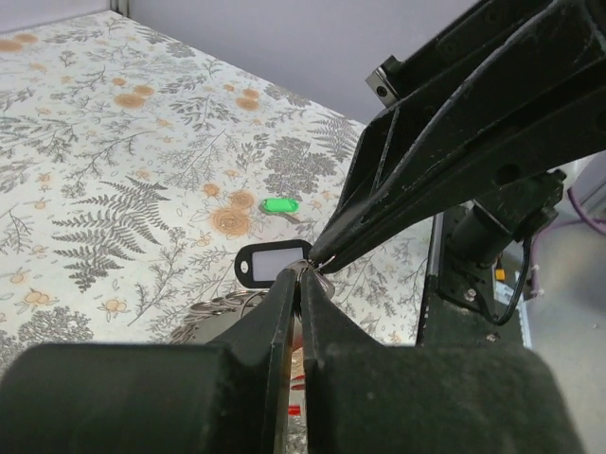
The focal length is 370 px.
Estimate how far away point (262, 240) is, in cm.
41.0
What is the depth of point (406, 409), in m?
0.031
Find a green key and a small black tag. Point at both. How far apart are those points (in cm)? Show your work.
Green key: pixel (272, 205), depth ≈ 44.7 cm
Small black tag: pixel (259, 262), depth ≈ 17.0 cm
Offset across the image ≈ 5.0 cm
Depth offset = 44.7 − 17.0 = 27.7 cm
Total distance = √(offset across the image² + depth offset²) = √(5.0² + 27.7²) = 28.1 cm
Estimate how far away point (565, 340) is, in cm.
43.4
